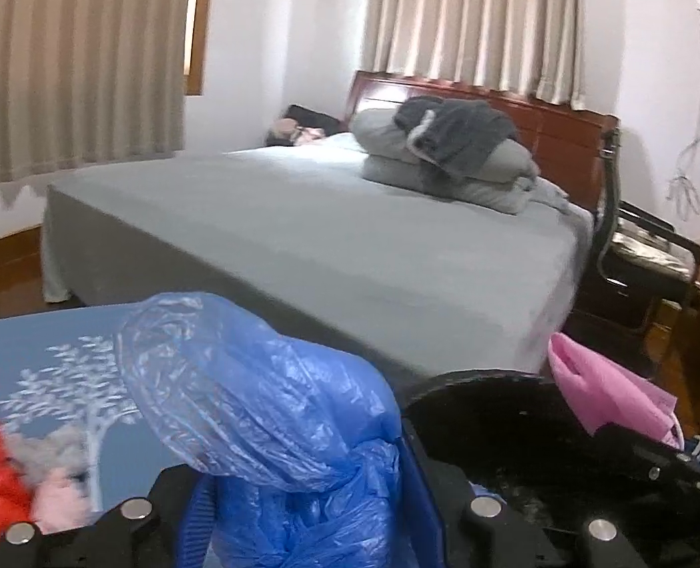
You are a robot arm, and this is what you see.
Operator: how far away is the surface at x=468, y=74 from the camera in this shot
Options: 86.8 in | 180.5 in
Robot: 86.8 in
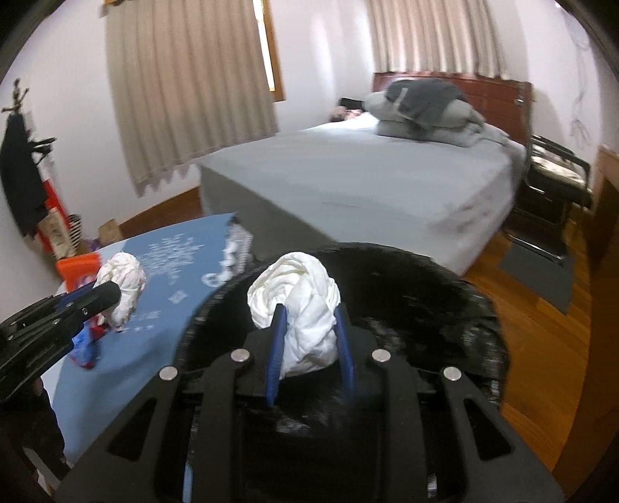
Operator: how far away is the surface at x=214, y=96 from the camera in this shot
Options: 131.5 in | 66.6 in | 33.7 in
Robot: 66.6 in
